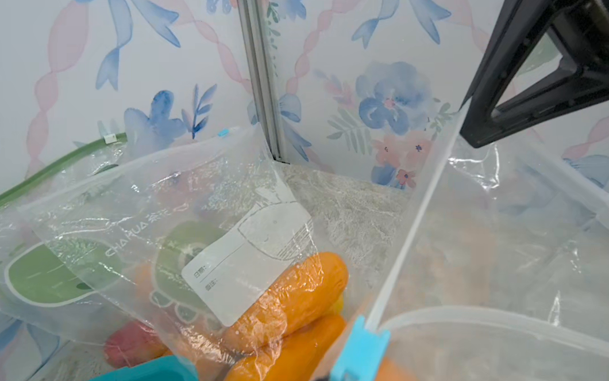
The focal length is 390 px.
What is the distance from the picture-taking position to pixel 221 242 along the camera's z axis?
1.388ft

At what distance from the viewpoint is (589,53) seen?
154mm

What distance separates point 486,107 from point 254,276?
30.4 cm

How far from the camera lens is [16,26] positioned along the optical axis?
444mm

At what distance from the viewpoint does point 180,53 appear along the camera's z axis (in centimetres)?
63.7

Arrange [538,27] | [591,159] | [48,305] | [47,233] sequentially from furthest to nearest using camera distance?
[591,159], [48,305], [47,233], [538,27]

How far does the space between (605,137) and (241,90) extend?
640 mm

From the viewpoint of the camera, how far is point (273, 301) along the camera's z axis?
41.3 cm

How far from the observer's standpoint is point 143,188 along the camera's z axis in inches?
17.04

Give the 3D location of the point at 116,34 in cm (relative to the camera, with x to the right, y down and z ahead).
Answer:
(-25.4, -19.9, 54.1)

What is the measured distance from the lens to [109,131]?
0.562m

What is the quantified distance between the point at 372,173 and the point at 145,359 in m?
0.535

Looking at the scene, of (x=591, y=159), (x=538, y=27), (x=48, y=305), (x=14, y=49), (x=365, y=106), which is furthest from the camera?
(x=365, y=106)

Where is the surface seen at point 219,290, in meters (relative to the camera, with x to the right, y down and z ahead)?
(-0.084, 0.094, 0.403)

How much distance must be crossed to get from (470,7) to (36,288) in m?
0.642

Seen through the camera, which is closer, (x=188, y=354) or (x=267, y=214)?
(x=188, y=354)

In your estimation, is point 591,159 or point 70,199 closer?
point 70,199

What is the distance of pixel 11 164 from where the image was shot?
469 mm

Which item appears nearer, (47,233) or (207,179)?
(47,233)

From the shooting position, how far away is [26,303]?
15.90 inches

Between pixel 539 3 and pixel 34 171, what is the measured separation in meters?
0.544

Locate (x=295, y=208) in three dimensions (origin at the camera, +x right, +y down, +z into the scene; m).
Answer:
(-0.010, 0.019, 0.458)

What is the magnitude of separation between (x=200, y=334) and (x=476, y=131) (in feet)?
1.069
